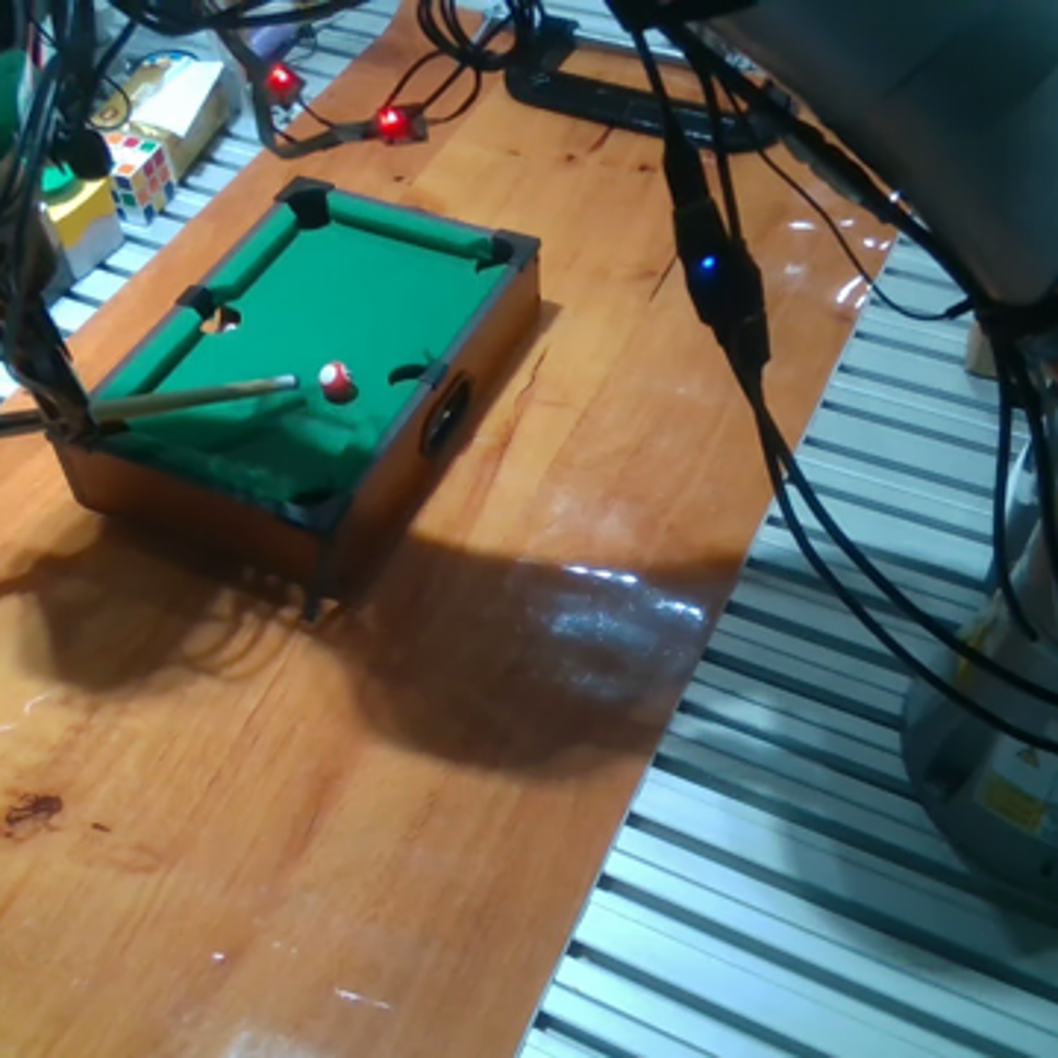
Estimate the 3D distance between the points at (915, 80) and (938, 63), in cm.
1.0
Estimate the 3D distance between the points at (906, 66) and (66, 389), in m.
0.54
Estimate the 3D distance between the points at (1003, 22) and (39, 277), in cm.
55.8
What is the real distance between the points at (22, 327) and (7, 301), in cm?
2.2
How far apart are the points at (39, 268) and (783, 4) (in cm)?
49.3
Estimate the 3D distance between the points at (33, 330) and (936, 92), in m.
0.55
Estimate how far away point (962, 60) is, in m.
0.48
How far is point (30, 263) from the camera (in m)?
0.79
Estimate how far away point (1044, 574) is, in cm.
69.0
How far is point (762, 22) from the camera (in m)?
0.49
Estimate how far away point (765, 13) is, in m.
0.49
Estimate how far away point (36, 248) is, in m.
0.80
